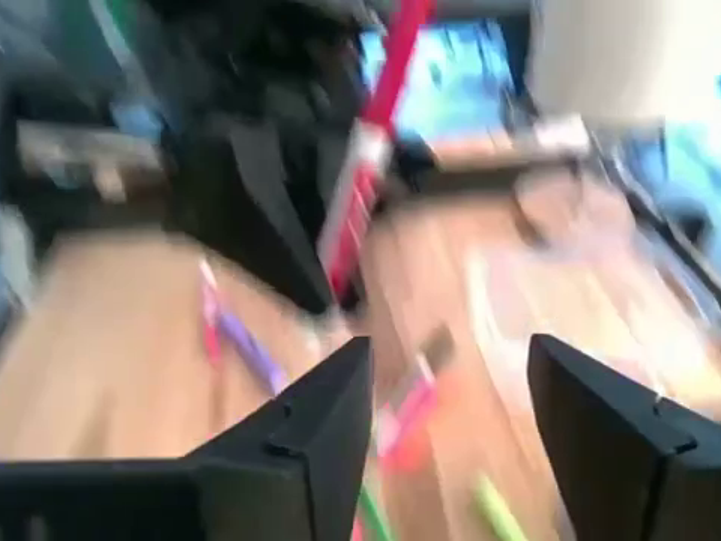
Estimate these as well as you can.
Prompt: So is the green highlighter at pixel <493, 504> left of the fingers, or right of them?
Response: Right

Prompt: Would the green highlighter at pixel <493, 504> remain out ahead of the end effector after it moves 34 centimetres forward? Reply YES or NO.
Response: NO

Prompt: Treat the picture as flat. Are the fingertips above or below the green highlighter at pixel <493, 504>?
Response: Above

